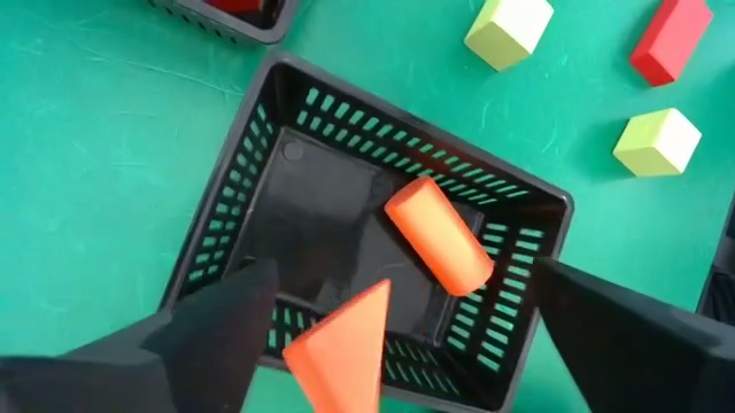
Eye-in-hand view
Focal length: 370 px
Question: Using clock directions with 12 straight ahead, is the red block at pixel 674,32 nearer 3 o'clock or 9 o'clock for someone in front of the camera facing it?
(A) 9 o'clock (B) 3 o'clock
Answer: (A)

Question: Treated as a south-up map, would the red block at pixel 674,32 lie to the north of the yellow cube at pixel 659,139?
(A) yes (B) no
Answer: (B)

